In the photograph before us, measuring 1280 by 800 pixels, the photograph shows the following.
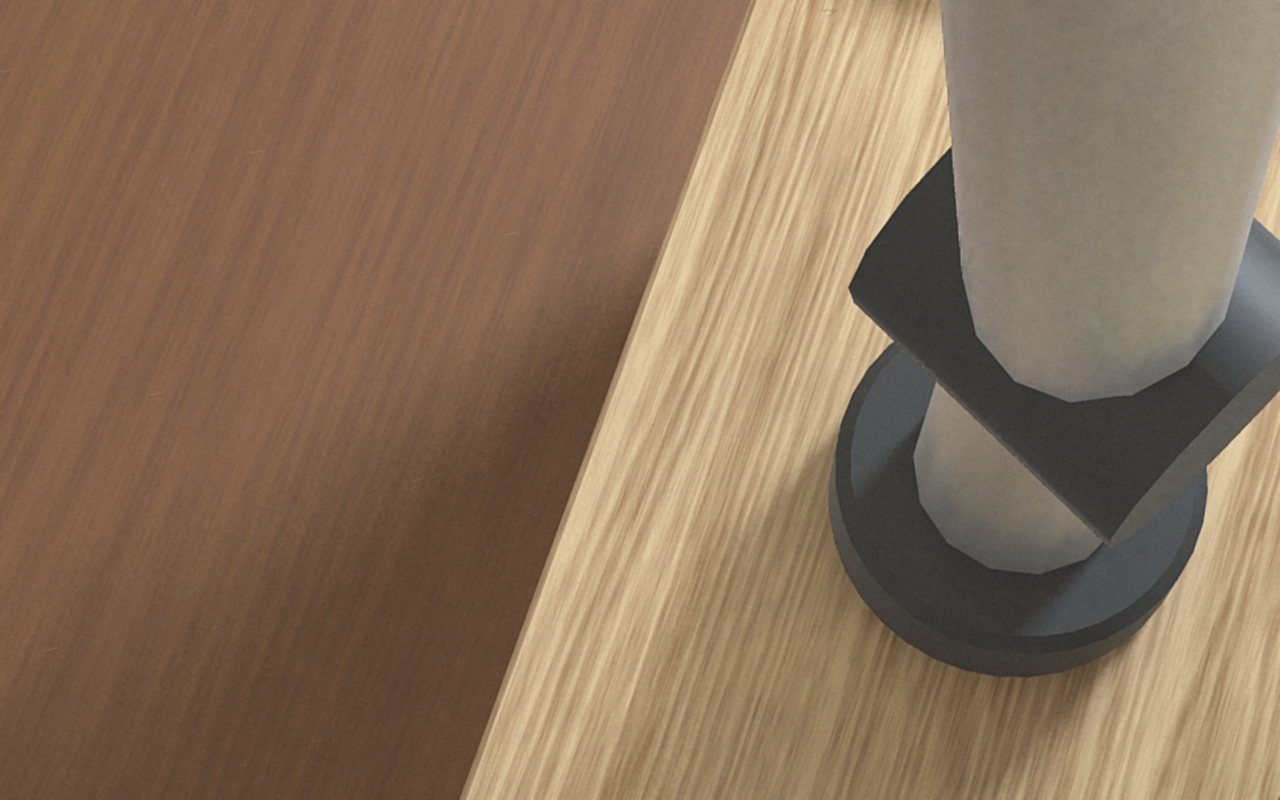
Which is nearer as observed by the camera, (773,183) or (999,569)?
(999,569)

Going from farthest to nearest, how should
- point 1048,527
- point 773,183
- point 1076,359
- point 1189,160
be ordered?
1. point 773,183
2. point 1048,527
3. point 1076,359
4. point 1189,160

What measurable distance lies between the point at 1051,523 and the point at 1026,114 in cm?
31.9

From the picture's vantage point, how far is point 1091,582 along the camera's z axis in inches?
33.16

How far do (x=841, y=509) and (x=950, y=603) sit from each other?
0.040 m

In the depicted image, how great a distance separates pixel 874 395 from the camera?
85.9cm

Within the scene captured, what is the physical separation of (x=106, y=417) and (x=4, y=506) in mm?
75

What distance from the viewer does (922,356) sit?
72.2cm

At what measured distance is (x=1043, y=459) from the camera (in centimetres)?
71.0

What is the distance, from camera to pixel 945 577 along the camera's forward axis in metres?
0.842

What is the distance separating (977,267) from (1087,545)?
21.3 cm

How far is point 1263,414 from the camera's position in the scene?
89.5 cm

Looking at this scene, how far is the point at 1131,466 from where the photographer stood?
2.269ft

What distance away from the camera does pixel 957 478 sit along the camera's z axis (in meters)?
0.801

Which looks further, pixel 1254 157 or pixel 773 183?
pixel 773 183

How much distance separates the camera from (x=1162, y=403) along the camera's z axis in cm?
68.5

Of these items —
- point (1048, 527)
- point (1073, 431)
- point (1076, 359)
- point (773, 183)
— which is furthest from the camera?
point (773, 183)

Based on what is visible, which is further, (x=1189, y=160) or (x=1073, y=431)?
(x=1073, y=431)

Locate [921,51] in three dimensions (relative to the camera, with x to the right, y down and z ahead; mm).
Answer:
(85, -105, 931)

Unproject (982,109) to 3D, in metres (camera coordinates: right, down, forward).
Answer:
(0.057, -0.048, 0.513)

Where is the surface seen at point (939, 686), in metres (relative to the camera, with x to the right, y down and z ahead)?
(0.084, 0.081, 0.868)

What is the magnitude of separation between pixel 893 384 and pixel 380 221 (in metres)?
0.956

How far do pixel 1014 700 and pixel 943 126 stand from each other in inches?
6.93
